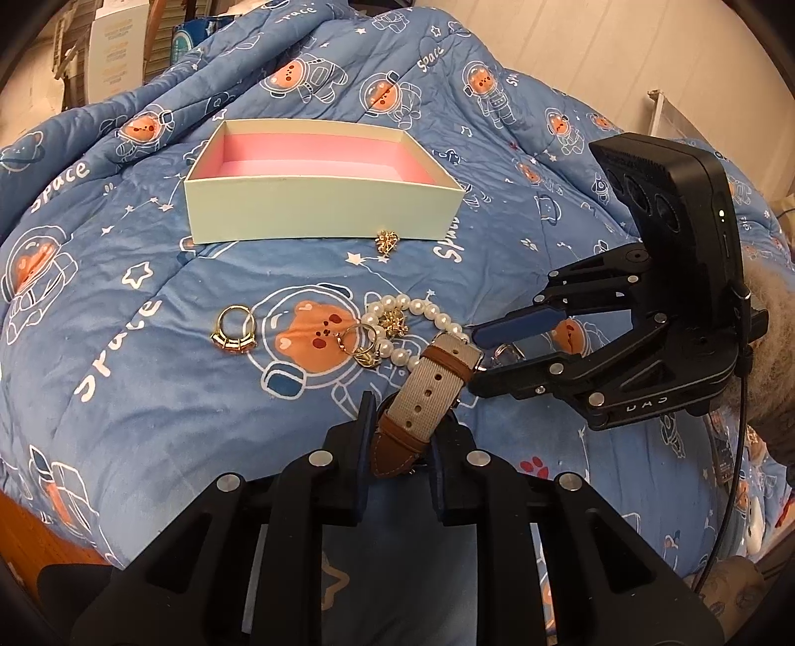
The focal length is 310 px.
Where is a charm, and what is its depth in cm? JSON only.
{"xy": [387, 241], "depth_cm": 22.0}
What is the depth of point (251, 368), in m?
0.131
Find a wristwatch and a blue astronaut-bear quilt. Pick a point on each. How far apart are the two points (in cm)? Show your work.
Wristwatch: at (448, 362), depth ≈ 9.9 cm
Blue astronaut-bear quilt: at (175, 422), depth ≈ 10.0 cm
Offset across the image ≈ 11.5 cm
Depth offset = 10.0 - 9.9 = 0.1 cm
Total distance = √(offset across the image² + depth offset²) = √(11.5² + 0.1²) = 11.5 cm
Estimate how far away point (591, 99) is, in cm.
89.3
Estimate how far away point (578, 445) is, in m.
0.151
